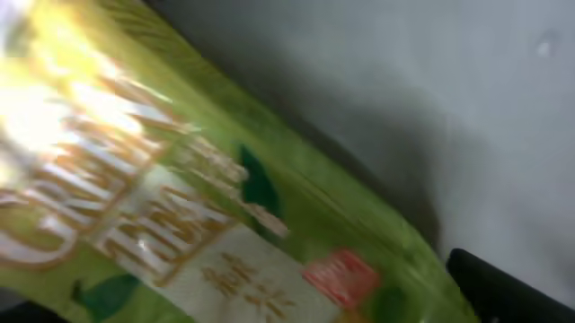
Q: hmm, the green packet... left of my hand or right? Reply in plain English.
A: Measured against the claw, the green packet lies left.
